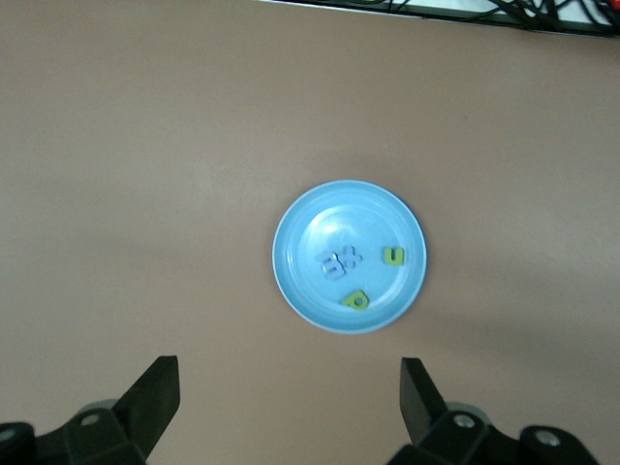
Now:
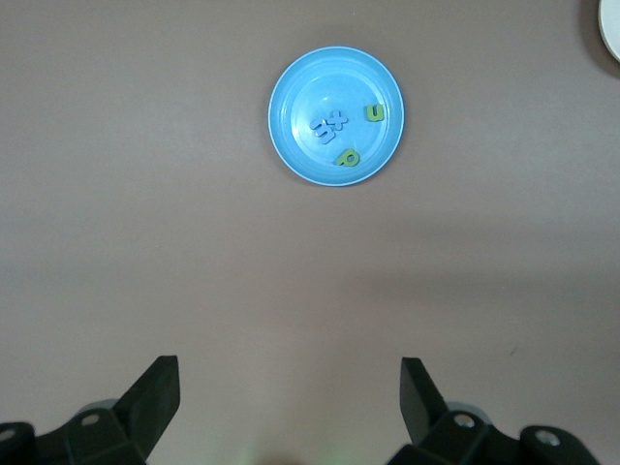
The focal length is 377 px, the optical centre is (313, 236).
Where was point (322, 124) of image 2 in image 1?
[331, 259]
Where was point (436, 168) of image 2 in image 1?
[458, 328]
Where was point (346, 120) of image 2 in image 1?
[359, 259]
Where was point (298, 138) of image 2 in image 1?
[303, 270]
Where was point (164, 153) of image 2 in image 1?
[161, 260]
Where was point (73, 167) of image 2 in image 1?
[70, 258]
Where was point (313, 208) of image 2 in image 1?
[309, 348]
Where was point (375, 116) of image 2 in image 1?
[393, 261]
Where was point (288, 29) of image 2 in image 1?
[310, 153]
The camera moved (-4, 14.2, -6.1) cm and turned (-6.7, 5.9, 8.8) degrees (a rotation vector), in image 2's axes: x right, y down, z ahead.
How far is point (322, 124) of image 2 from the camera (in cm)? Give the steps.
In image 1: (331, 259)
Lens distortion: small
Without the rotation = (331, 259) rotated by (6.7, -5.9, -8.8) degrees = (292, 215)
Shift in y = 215 - 124 = 91 px
Pixels from centre = 215 - 236 = -21 px
Depth = (focal length * move down - pixels from centre * move ahead) / shift = (377 * 14.2 - (-21) * (-6.1)) / 91 = (5353.4 - 128.1) / 91 = 5225.3 / 91 = 57.4 cm
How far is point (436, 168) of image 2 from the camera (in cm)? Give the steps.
In image 1: (458, 328)
Lens distortion: small
Without the rotation = (458, 328) rotated by (6.7, -5.9, -8.8) degrees = (421, 261)
Shift in y = 261 - 168 = 93 px
Pixels from centre = 261 - 236 = 25 px
Depth = (focal length * move down - pixels from centre * move ahead) / shift = (377 * 14.2 - 25 * (-6.1)) / 93 = (5353.4 - (-152.5)) / 93 = 5505.9 / 93 = 59.2 cm
